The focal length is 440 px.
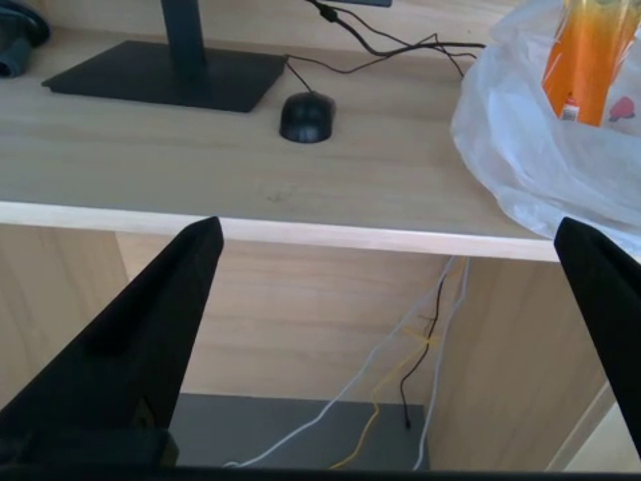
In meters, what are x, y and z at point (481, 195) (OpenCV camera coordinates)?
(0.134, -0.037, 0.350)

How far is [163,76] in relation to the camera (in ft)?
1.725

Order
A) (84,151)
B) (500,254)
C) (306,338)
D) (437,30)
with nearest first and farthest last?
1. (500,254)
2. (84,151)
3. (437,30)
4. (306,338)

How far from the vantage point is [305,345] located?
3.603 ft

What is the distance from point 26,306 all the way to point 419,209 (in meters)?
0.643

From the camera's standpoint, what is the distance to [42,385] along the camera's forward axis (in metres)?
0.075

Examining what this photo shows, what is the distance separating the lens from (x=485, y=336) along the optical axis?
2.423 feet

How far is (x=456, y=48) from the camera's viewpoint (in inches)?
26.21

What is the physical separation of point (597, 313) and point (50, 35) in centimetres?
72.4

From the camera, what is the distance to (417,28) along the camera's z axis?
0.680 metres

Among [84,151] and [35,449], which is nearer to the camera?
[35,449]

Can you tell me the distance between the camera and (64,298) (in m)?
0.779

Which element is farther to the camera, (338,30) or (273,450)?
(273,450)

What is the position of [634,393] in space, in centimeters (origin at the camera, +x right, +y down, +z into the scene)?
(6.6, 3.2, 8.5)

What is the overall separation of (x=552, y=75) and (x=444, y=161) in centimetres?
12.1

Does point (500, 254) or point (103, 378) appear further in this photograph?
point (500, 254)

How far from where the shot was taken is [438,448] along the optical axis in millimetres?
1005

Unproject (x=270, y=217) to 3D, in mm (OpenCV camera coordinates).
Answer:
(-34, -16, 317)

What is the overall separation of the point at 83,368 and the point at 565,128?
0.297 meters

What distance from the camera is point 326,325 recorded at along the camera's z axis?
1.045 m

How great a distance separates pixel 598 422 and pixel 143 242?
2.757ft

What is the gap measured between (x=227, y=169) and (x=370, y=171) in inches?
4.76

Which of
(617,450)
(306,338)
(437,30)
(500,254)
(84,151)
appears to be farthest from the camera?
(306,338)
